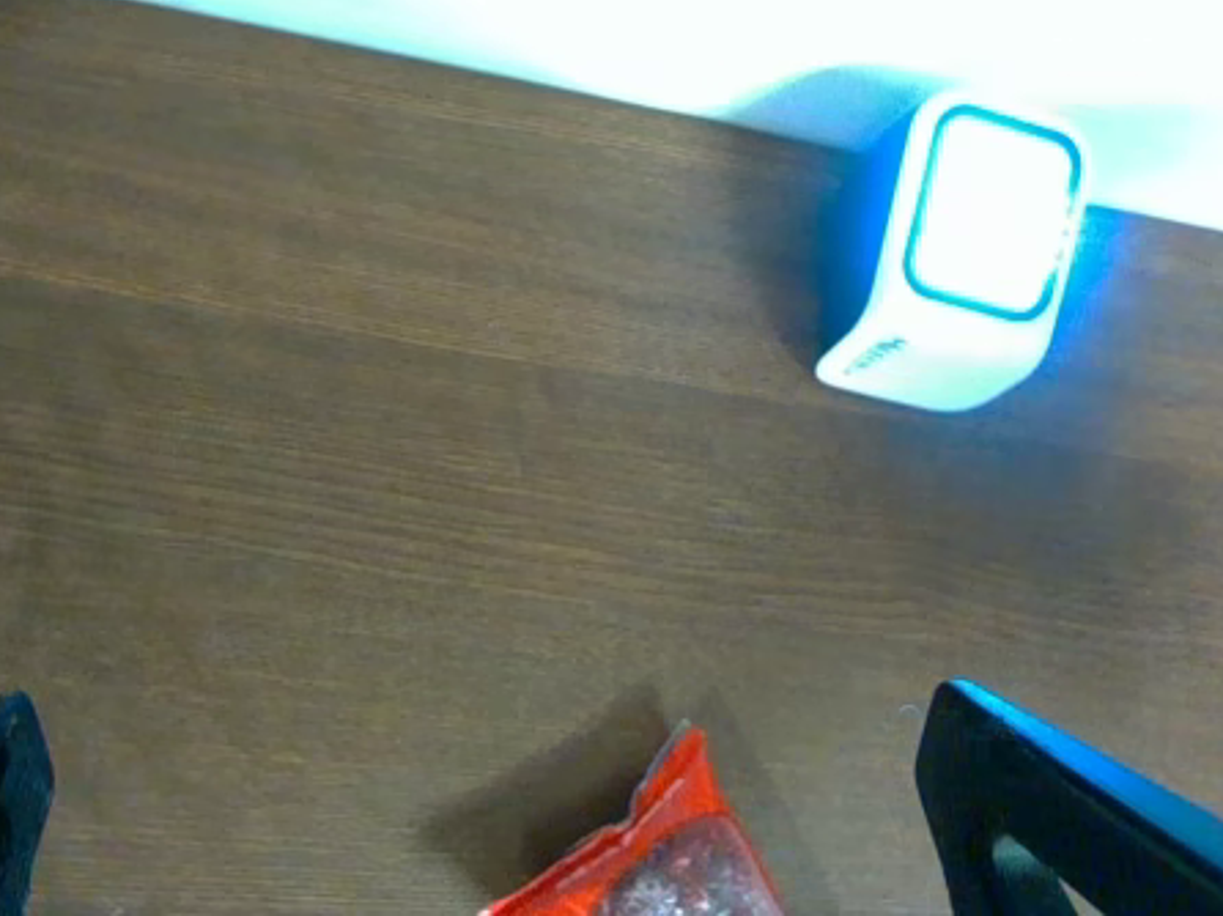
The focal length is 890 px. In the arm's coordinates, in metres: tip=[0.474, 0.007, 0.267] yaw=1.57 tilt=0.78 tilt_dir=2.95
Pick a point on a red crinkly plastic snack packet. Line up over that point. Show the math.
Red crinkly plastic snack packet: pixel (662, 865)
Spot straight below the gripper: (356, 710)
Error right in the picture ≈ 0.114 m
Error up in the picture ≈ -0.054 m
Picture right, in the arm's axes = (cos(yaw), sin(yaw)) = (cos(1.57), sin(1.57)) = (0.001, 1.000)
Picture up, in the arm's axes = (-sin(yaw), cos(yaw)) = (-1.000, 0.001)
Move = error right × picture right + error up × picture up = 0.114 × (0.001, 1.000) + (-0.054) × (-1.000, 0.001) = (0.054, 0.114) m
Goal = tip + move = (0.474, 0.007) + (0.054, 0.114) = (0.528, 0.121) m
Distance to move = √(0.054² + 0.114²) = 0.126 m
Lined up to begin with (within 0.02 m)? 0.126 ≥ 0.02, so no
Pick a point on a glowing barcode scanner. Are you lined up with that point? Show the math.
Glowing barcode scanner: pixel (966, 190)
Spot straight below the gripper: (356, 710)
Error right in the picture ≈ 0.245 m
Error up in the picture ≈ 0.217 m
Picture right, in the arm's axes = (cos(yaw), sin(yaw)) = (cos(1.57), sin(1.57)) = (0.001, 1.000)
Picture up, in the arm's axes = (-sin(yaw), cos(yaw)) = (-1.000, 0.001)
Move = error right × picture right + error up × picture up = 0.245 × (0.001, 1.000) + 0.217 × (-1.000, 0.001) = (-0.217, 0.245) m
Goal = tip + move = (0.474, 0.007) + (-0.217, 0.245) = (0.257, 0.252) m
Distance to move = √((-0.217)² + 0.245²) = 0.327 m
Lined up (within 0.02 m)? 0.327 ≥ 0.02, so no
